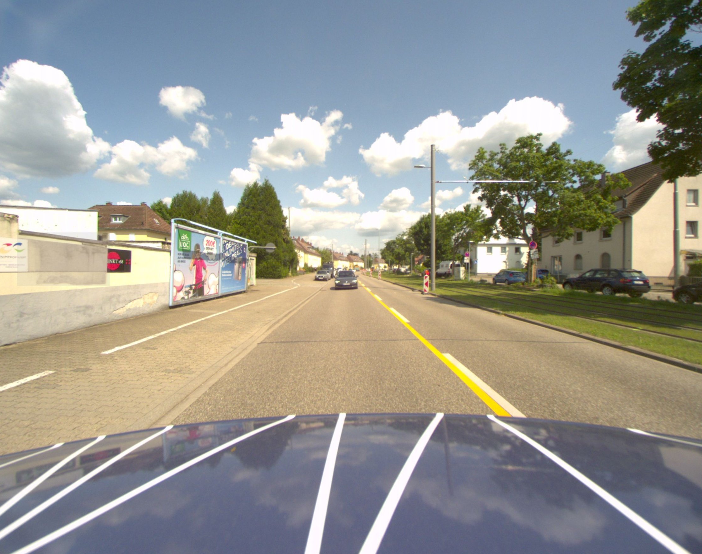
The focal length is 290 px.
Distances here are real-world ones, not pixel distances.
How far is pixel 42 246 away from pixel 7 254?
2.11ft

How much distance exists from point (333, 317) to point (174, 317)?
5.00m

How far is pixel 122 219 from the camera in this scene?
3770 cm

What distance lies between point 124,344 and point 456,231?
122ft

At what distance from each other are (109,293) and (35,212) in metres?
12.6

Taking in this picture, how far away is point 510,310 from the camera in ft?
37.9

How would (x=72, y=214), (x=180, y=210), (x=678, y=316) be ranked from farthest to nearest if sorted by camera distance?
(x=180, y=210) → (x=72, y=214) → (x=678, y=316)

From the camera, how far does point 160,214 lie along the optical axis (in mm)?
47841

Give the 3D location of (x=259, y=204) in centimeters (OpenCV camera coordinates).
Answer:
(-1242, -979, 3825)

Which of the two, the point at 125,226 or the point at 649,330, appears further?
the point at 125,226

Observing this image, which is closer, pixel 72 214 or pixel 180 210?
pixel 72 214

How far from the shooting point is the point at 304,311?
11.6 metres

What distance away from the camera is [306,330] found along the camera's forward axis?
783 centimetres

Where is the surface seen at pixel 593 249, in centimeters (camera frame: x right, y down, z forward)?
(2584, -302, 3147)

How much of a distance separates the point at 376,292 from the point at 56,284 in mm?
15700

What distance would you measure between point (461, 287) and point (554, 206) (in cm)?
885

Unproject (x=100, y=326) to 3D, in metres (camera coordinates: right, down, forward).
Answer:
(-6.15, 1.21, 6.92)

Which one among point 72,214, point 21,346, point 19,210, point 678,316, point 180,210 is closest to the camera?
point 21,346

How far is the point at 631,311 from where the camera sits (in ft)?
39.1

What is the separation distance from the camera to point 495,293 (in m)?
19.8

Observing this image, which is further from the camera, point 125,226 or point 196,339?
point 125,226

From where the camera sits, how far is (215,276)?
12874 mm

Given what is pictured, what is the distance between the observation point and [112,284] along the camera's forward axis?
7.24 metres
